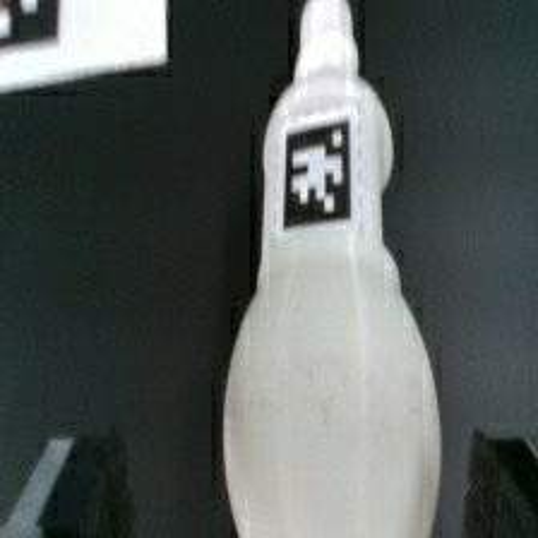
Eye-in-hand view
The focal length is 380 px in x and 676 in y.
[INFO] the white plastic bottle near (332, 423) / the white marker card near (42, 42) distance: 175 mm
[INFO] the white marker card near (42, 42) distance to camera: 180 mm
